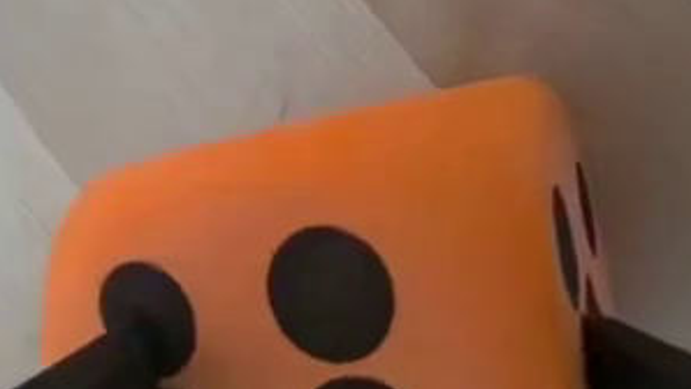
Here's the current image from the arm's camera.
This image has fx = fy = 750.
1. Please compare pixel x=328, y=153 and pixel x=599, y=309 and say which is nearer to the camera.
pixel x=328, y=153
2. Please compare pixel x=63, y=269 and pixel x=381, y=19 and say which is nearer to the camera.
pixel x=63, y=269
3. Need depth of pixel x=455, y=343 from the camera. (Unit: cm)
8.4
